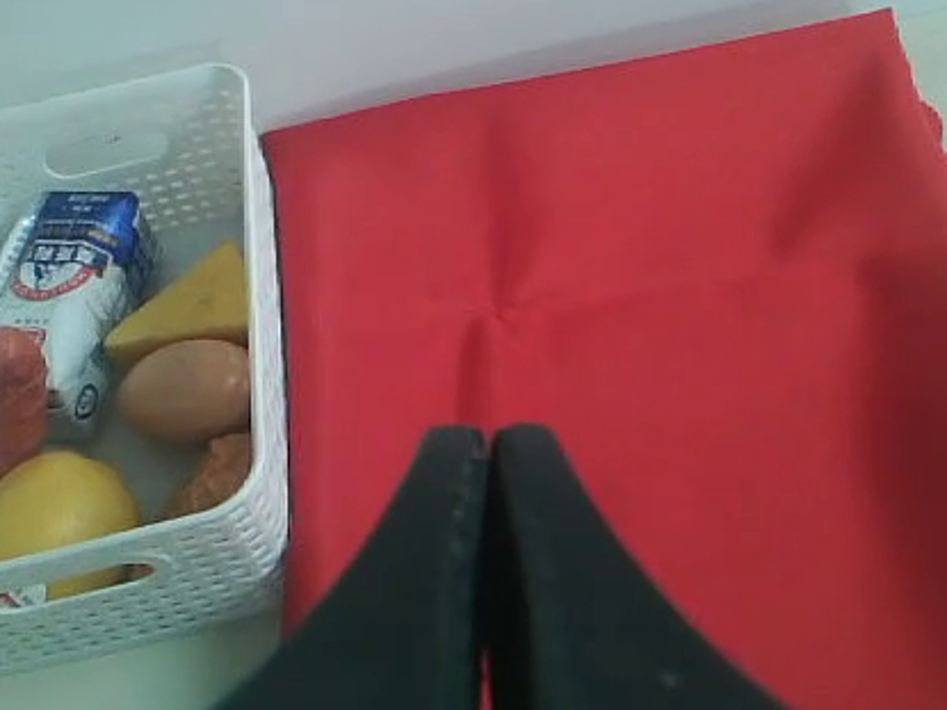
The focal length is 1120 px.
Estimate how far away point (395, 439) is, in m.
0.423
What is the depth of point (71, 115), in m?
0.485
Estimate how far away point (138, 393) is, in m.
0.441
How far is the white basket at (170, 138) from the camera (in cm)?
45.0
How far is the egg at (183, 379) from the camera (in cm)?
43.5
